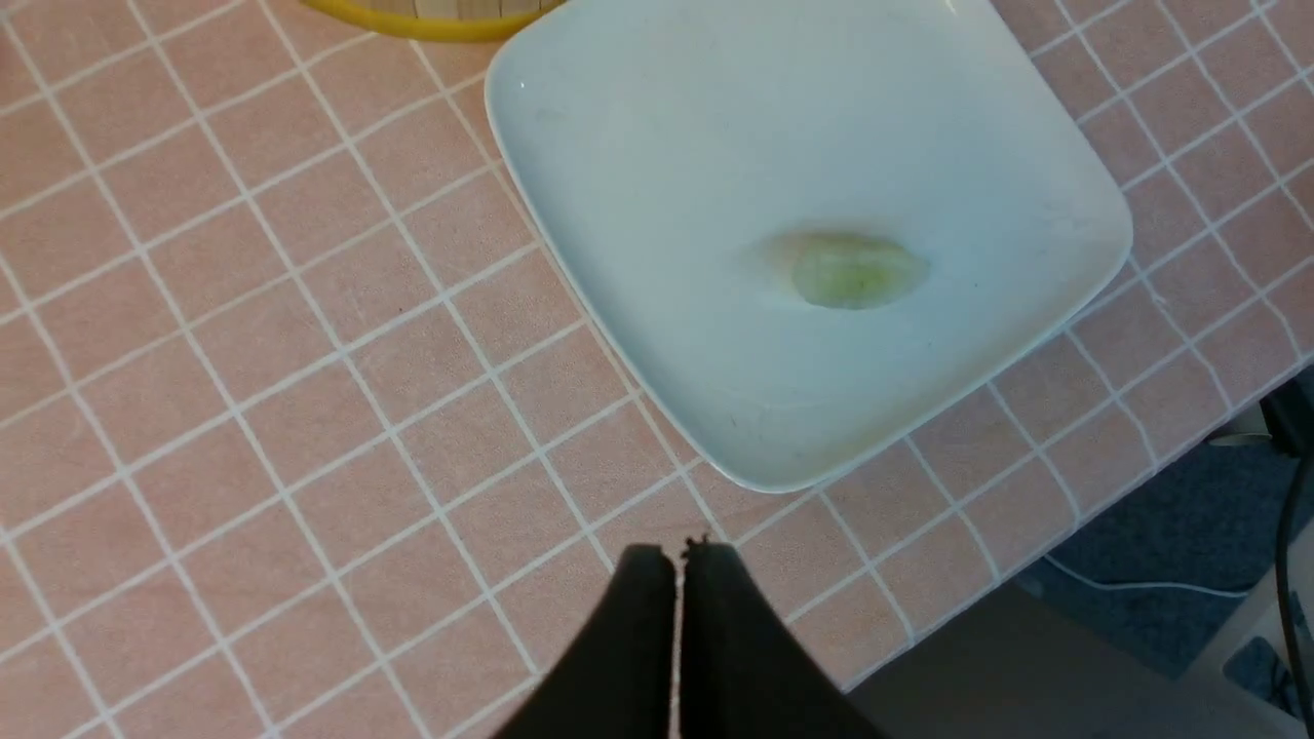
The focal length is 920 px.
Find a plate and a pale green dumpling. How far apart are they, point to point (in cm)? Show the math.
Plate: at (719, 124), depth ≈ 42.3 cm
Pale green dumpling: at (855, 273), depth ≈ 39.6 cm
Difference in the image plane ≈ 9.1 cm
Depth difference = 42.3 − 39.6 = 2.7 cm
Distance = √(difference in the image plane² + depth difference²) = √(9.1² + 2.7²) = 9.5 cm
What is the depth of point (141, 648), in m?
0.359
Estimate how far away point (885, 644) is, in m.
0.400
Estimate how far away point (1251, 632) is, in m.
0.600
